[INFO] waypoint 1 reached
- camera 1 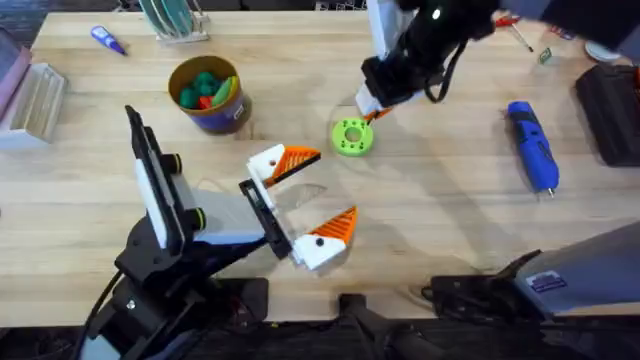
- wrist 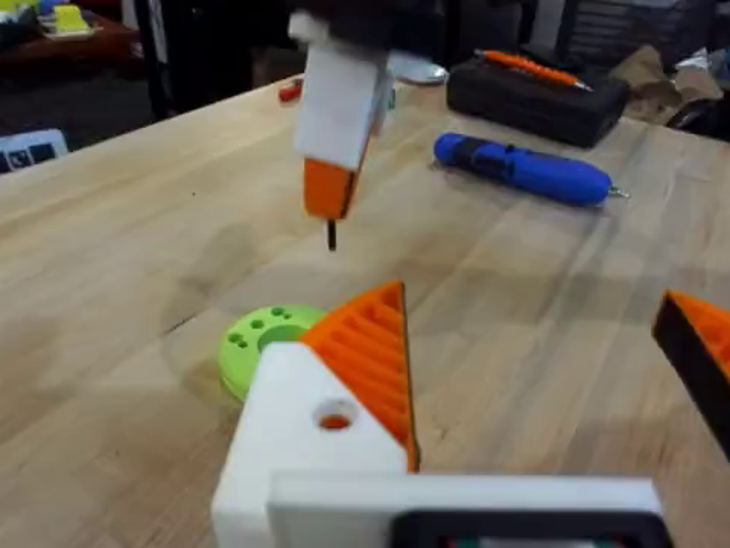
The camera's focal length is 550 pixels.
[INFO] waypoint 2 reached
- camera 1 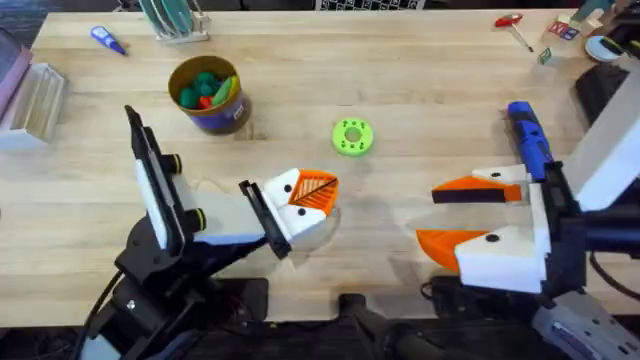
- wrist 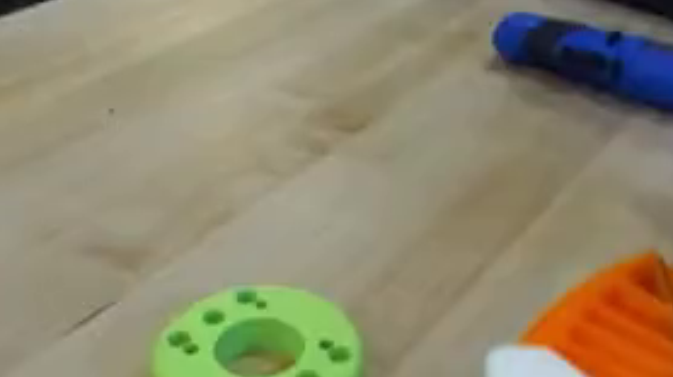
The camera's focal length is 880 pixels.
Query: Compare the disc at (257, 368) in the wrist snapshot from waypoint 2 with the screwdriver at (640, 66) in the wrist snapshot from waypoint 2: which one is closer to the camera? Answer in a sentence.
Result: Between the disc at (257, 368) in the wrist snapshot from waypoint 2 and the screwdriver at (640, 66) in the wrist snapshot from waypoint 2, the one that comes first in depth is the disc.
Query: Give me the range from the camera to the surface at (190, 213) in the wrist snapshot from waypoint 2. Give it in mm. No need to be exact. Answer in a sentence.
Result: Seen from the camera, the surface at (190, 213) in the wrist snapshot from waypoint 2 lies at a depth of 501 mm.
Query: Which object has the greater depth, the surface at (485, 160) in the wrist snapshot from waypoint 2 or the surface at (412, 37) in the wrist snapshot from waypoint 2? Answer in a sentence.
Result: Checking the surface at (485, 160) in the wrist snapshot from waypoint 2 against the surface at (412, 37) in the wrist snapshot from waypoint 2, the farther from the camera turns out to be the surface at (412, 37) in the wrist snapshot from waypoint 2.
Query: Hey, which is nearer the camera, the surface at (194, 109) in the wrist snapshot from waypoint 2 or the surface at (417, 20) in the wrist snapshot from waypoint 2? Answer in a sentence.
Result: Of the surface at (194, 109) in the wrist snapshot from waypoint 2 and the surface at (417, 20) in the wrist snapshot from waypoint 2, the one in front from the camera's view is the surface at (194, 109) in the wrist snapshot from waypoint 2.
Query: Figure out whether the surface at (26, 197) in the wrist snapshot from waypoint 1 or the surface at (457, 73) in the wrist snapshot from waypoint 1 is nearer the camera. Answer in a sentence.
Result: The surface at (457, 73) in the wrist snapshot from waypoint 1 and the surface at (26, 197) in the wrist snapshot from waypoint 1 differ in depth, and the closer of them is the surface at (26, 197) in the wrist snapshot from waypoint 1.
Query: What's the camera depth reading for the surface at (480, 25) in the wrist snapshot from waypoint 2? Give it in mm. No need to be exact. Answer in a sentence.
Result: The picture puts the surface at (480, 25) in the wrist snapshot from waypoint 2 at a depth of 740 mm.
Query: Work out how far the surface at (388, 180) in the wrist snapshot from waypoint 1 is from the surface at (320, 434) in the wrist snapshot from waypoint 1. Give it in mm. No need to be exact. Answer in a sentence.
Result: A string stretched from the surface at (388, 180) in the wrist snapshot from waypoint 1 to the surface at (320, 434) in the wrist snapshot from waypoint 1 would measure 515 mm.
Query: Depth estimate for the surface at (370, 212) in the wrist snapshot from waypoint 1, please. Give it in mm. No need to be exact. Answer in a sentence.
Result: The estimated depth of the surface at (370, 212) in the wrist snapshot from waypoint 1 from the camera is 575 mm.
